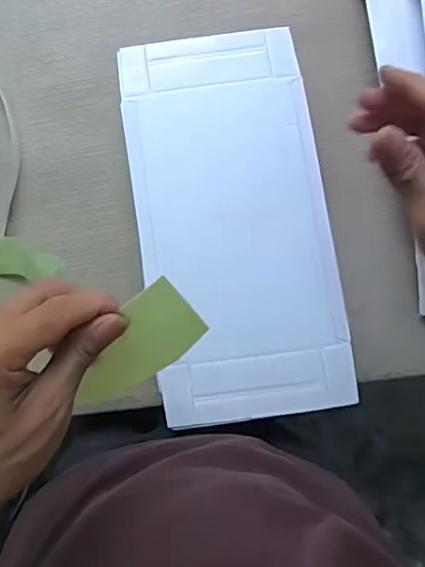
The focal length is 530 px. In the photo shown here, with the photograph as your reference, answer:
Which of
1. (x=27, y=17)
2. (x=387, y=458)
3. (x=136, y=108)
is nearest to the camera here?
(x=136, y=108)

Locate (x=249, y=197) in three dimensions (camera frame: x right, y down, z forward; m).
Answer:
(0.038, -0.097, 0.584)

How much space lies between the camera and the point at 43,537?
45.0 cm

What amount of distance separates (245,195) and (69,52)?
0.317m

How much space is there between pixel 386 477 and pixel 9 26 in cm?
126.0

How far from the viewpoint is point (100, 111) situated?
0.666m

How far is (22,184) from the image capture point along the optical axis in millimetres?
647

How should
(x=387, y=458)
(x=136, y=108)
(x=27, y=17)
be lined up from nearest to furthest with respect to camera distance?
1. (x=136, y=108)
2. (x=27, y=17)
3. (x=387, y=458)

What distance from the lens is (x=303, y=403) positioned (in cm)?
59.7

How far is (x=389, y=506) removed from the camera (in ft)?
4.565

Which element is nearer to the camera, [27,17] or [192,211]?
[192,211]

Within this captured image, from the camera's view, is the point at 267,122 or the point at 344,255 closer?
the point at 267,122

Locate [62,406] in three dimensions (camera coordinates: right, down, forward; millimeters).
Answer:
(-76, 61, 269)

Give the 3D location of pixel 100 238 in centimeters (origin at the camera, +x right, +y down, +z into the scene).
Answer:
(-14.6, -5.9, 67.2)

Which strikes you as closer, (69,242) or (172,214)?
(172,214)

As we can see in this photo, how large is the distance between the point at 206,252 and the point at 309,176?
13.9 centimetres

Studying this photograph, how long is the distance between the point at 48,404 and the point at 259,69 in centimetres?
46.2

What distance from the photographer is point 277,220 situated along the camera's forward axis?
58.8cm

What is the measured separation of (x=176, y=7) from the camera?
0.675 m

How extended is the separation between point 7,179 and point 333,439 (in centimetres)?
101.8

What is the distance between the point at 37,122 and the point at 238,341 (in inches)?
14.66

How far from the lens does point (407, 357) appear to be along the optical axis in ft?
2.277

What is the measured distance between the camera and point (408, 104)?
1.093ft
